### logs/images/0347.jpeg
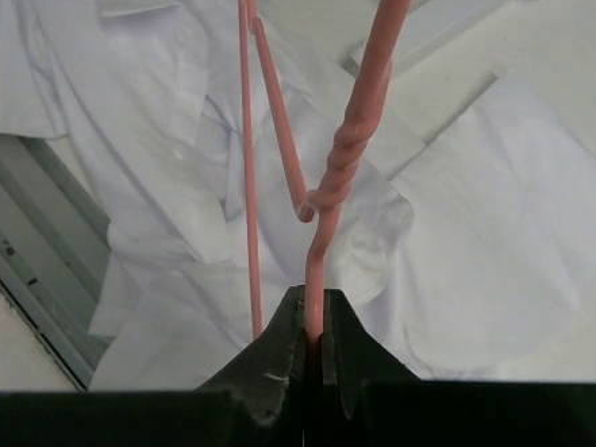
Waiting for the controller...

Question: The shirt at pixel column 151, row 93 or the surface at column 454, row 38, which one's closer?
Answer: The shirt at pixel column 151, row 93

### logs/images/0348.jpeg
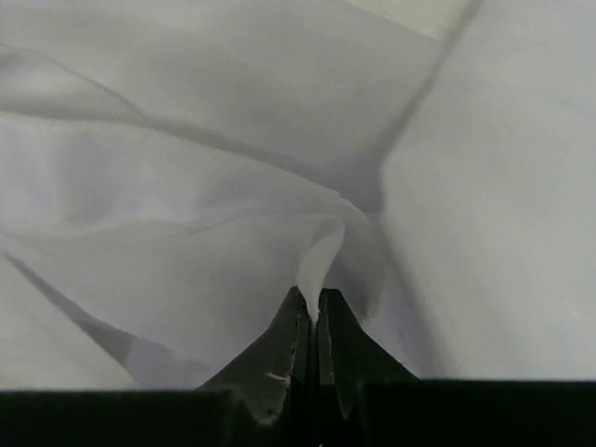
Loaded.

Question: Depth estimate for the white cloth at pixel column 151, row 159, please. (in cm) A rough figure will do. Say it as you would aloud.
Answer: Nineteen centimetres

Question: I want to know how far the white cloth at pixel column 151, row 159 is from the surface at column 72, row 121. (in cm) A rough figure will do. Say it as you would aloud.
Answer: Three centimetres

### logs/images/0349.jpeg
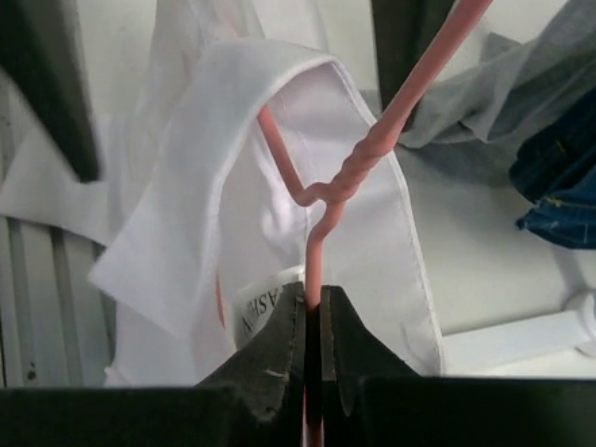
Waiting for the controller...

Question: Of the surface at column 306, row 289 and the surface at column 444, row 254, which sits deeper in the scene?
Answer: The surface at column 444, row 254

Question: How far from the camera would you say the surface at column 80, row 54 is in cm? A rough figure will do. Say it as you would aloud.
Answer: Forty-seven centimetres

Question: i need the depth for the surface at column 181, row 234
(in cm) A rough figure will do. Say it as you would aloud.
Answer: Eighteen centimetres

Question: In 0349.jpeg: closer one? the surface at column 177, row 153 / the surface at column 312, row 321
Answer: The surface at column 312, row 321

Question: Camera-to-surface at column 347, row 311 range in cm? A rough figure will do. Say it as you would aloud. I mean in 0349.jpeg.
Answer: Twelve centimetres

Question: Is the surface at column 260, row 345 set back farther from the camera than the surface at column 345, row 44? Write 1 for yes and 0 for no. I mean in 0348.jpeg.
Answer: 0

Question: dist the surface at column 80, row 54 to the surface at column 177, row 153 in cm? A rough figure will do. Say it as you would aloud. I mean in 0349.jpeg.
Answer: Thirty-five centimetres

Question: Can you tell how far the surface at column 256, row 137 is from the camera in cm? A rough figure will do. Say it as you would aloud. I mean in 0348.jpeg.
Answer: Twenty-one centimetres

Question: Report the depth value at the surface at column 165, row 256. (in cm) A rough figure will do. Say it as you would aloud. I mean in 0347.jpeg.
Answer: Thirty-one centimetres

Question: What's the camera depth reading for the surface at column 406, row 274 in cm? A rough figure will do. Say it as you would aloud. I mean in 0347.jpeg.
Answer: Thirty centimetres

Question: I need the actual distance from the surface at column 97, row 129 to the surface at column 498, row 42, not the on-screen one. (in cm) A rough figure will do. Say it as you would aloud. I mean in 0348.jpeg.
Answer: Fifteen centimetres

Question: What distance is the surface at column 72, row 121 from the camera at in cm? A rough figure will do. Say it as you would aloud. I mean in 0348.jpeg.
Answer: Nineteen centimetres

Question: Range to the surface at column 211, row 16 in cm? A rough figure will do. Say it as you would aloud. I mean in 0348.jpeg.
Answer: Twenty-one centimetres

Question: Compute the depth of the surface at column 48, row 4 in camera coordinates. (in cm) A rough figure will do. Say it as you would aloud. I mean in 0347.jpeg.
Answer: Thirty-four centimetres

